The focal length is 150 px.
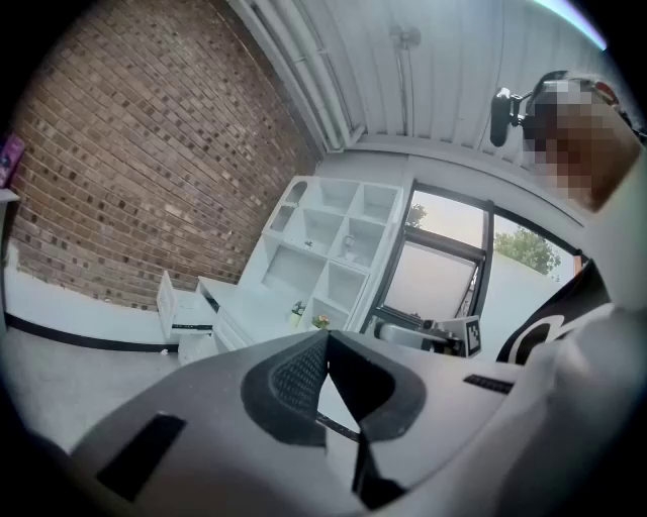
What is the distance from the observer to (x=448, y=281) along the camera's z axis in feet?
4.00

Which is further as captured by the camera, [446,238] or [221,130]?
[446,238]

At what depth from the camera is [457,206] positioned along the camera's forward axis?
4.139 feet

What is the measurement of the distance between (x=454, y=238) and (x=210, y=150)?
2.17m

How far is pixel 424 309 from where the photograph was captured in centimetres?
124.5

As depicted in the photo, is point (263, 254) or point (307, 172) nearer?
point (263, 254)

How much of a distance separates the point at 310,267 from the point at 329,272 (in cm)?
34.2

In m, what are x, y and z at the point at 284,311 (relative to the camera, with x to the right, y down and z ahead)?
(-0.335, 0.445, 1.205)

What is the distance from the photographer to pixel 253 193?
47.81 inches

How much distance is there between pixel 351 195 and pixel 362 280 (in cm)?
75.6

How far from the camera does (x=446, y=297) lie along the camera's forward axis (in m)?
1.20

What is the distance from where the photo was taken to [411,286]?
1335 millimetres

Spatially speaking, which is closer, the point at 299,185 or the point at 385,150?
the point at 299,185

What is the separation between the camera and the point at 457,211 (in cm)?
125.3

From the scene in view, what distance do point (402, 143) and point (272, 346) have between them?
2031 mm

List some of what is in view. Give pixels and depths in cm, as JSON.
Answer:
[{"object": "drawer", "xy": [186, 313], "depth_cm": 67.6}]

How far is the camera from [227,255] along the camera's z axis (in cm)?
120.0

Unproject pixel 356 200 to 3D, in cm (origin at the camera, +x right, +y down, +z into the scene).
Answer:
(22.6, -41.8, 105.4)
